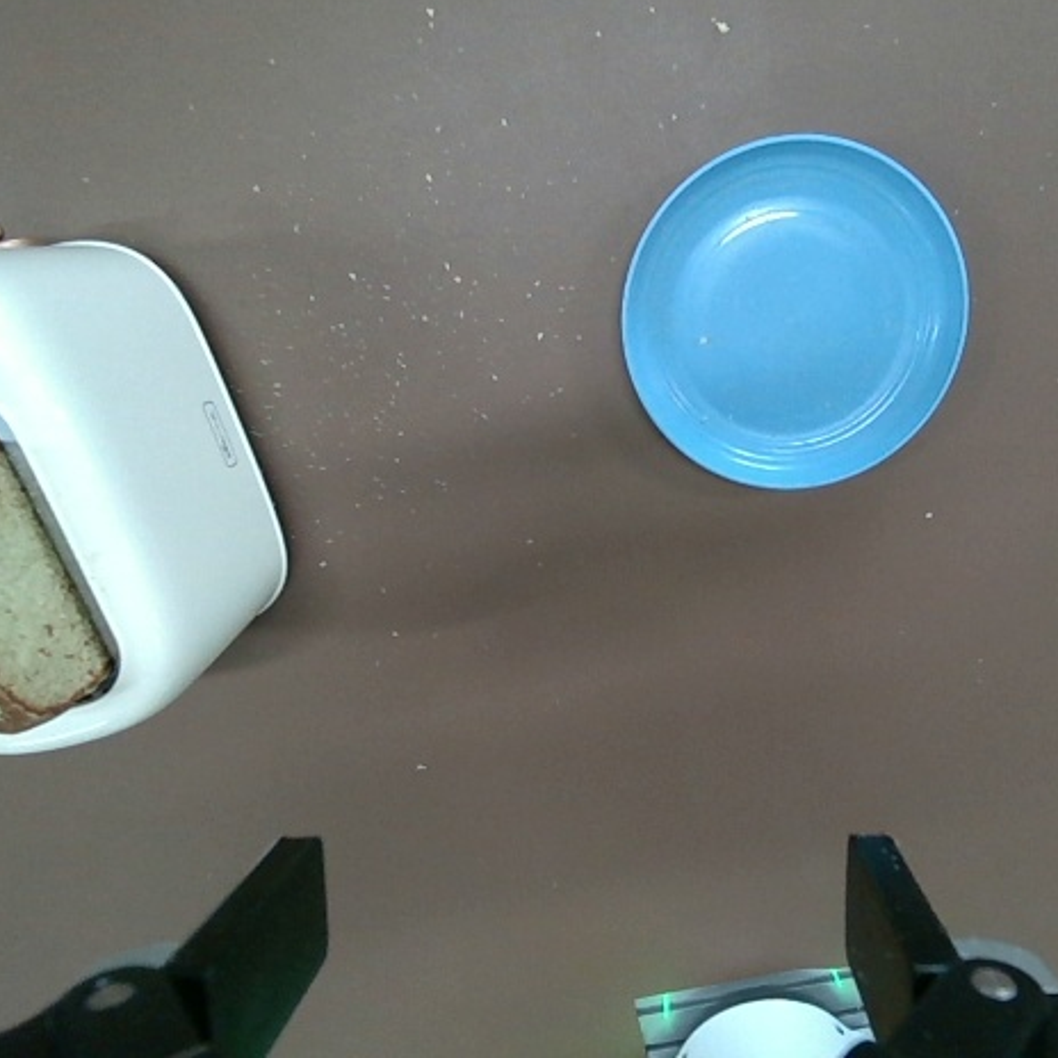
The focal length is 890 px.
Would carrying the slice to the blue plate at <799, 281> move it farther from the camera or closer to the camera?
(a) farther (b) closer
a
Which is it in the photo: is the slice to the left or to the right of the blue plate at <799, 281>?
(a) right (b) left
b
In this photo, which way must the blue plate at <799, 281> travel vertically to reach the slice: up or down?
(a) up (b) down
b
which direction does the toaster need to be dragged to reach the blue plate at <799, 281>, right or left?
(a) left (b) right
b
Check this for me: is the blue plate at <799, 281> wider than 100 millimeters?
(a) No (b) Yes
b
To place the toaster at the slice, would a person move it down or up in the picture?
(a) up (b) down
b
